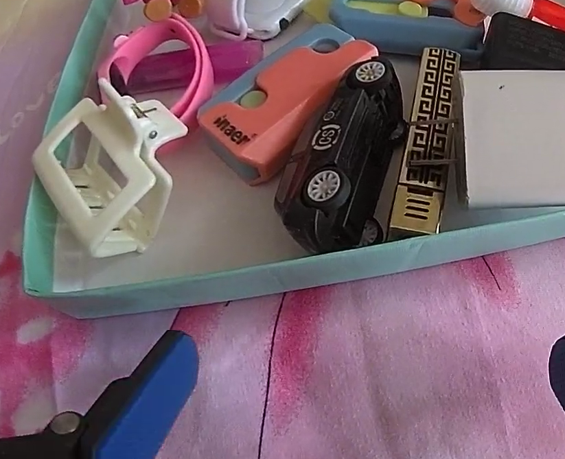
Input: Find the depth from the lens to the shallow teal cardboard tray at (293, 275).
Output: Maybe 4.6 inches.
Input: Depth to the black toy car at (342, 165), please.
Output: 4.6 inches.
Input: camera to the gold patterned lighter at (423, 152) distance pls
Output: Roughly 5.0 inches.
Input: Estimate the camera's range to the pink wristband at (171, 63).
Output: Looks like 6.9 inches.
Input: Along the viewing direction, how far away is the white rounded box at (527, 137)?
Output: It's about 3.9 inches away.
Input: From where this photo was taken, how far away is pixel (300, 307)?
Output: Its depth is about 5.3 inches.
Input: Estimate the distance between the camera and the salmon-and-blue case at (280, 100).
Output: That's 5.6 inches.
